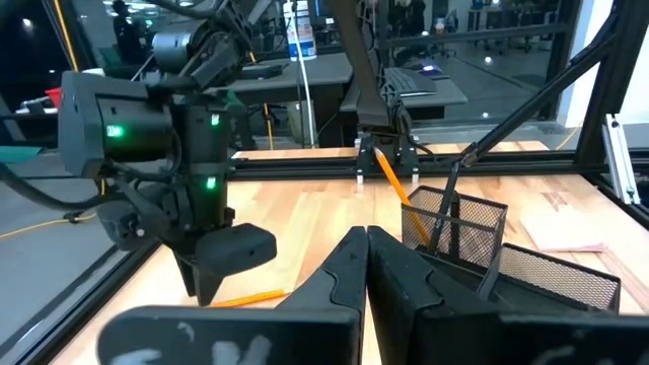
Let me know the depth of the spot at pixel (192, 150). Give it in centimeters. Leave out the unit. 29.4
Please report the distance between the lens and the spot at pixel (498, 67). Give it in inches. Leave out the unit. 125.6
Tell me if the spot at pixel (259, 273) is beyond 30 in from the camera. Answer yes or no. No
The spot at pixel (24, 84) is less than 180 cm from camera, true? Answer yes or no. No
